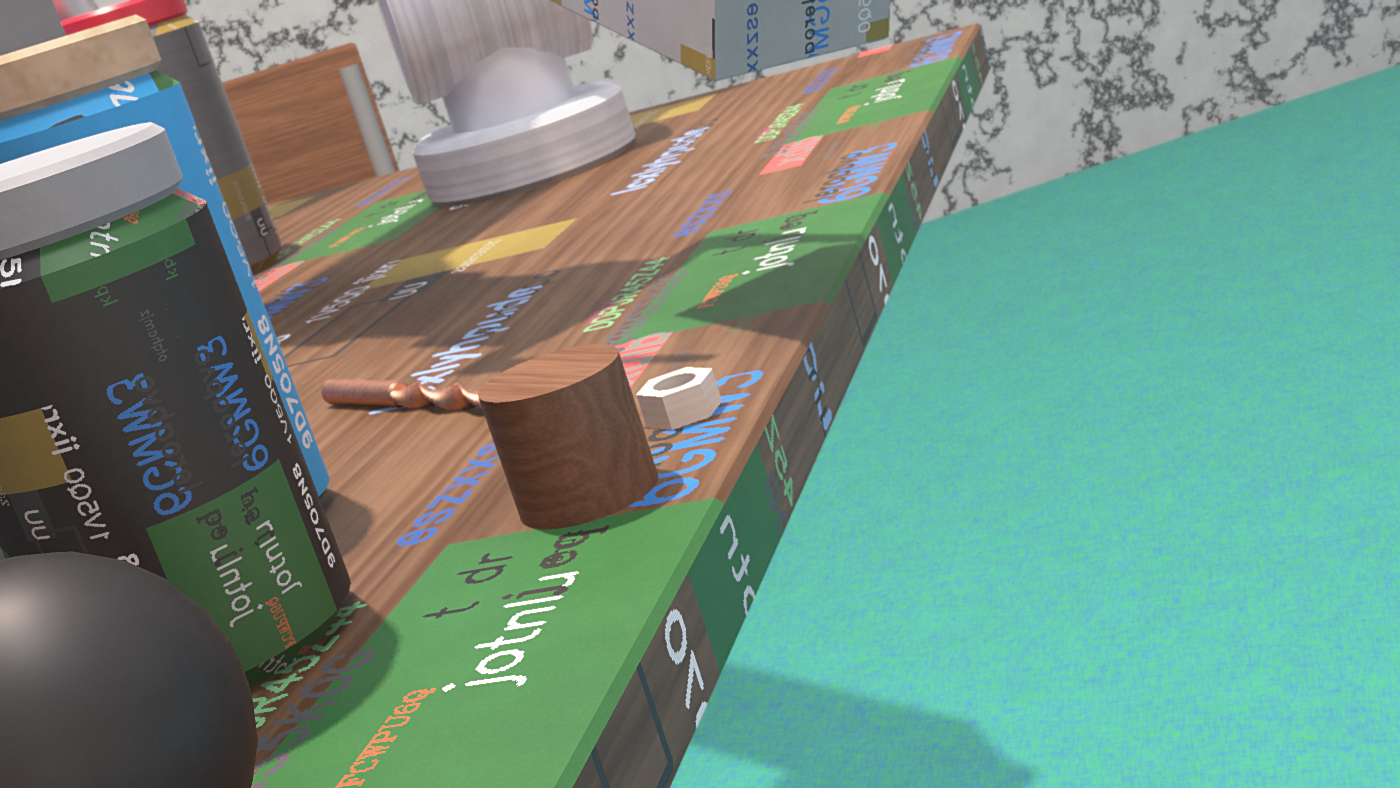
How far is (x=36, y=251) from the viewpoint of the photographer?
0.353 metres

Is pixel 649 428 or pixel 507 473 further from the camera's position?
pixel 649 428

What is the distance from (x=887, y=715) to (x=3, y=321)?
1.710 meters

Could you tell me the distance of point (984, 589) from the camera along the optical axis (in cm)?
220.9

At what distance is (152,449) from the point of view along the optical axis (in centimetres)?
36.4

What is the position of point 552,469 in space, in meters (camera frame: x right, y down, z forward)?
(-0.036, 0.018, 0.420)

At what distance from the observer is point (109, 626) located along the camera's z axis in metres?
0.278

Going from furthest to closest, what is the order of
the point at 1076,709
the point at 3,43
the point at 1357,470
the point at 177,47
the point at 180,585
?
1. the point at 1357,470
2. the point at 1076,709
3. the point at 177,47
4. the point at 3,43
5. the point at 180,585

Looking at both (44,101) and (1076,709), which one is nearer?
(44,101)

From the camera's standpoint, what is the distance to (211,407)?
1.221 ft

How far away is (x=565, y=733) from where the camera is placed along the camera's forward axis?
32.2 centimetres

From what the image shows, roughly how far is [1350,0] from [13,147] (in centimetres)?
421.2

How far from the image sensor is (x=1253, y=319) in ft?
9.357

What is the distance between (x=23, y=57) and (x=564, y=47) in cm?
53.4

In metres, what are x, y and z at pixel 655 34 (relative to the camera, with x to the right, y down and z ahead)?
(-0.013, -0.104, 0.500)

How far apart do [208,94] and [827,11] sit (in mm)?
507

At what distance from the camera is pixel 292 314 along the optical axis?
0.788 meters
